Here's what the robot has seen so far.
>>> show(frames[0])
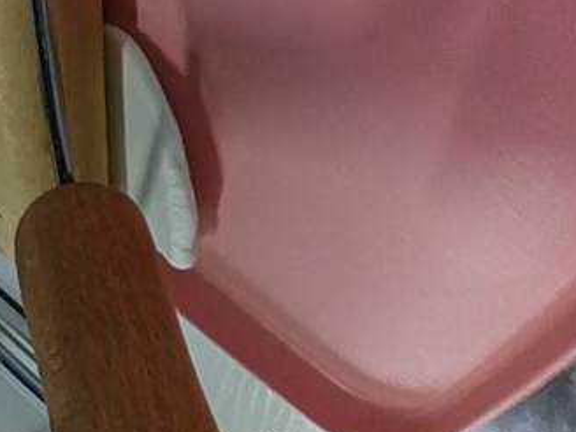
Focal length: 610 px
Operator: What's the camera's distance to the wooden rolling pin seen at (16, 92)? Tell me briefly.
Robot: It's 5.1 in away.
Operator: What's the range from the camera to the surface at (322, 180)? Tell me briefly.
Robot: That's 5.7 in.
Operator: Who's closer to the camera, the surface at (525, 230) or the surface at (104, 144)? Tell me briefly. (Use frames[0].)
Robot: Closer: the surface at (525, 230)
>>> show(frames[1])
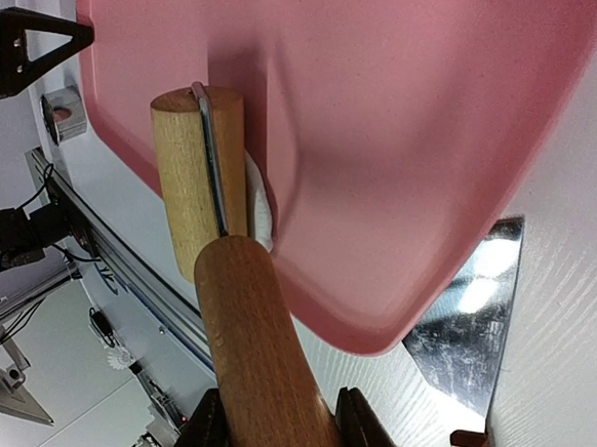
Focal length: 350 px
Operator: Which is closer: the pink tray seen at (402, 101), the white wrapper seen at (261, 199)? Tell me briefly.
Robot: That's the pink tray.
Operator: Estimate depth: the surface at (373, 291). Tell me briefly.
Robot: Around 6.2 in.
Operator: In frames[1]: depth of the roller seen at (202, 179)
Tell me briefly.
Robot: Depth: 5.5 in.
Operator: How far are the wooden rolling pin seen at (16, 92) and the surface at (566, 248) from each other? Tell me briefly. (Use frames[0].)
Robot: Roughly 5.0 in.
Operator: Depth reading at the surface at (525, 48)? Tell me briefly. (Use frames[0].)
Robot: Estimated at 3.9 in.
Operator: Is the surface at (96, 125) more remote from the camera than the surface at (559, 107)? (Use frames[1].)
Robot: Yes.
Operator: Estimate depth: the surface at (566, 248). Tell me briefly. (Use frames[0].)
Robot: About 4.6 in from the camera.
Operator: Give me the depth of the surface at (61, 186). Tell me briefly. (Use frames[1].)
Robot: I'd say 18.7 in.
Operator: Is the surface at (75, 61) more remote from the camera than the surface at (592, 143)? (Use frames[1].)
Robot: Yes.
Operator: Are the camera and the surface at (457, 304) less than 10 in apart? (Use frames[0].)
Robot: Yes.
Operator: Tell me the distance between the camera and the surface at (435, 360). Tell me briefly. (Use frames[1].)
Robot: 6.0 in or so.
